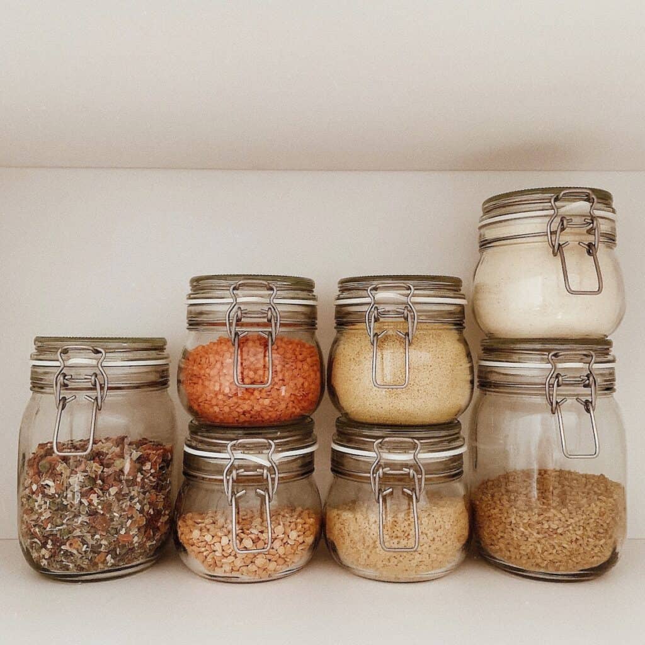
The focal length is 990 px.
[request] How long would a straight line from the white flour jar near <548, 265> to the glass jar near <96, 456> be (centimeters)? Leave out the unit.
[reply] 34.2
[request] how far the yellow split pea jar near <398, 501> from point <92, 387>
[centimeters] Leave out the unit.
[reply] 22.7
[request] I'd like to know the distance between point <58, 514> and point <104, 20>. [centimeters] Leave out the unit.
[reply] 32.4
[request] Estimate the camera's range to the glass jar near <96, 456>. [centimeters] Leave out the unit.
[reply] 68.3
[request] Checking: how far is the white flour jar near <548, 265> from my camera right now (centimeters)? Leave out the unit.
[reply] 69.4
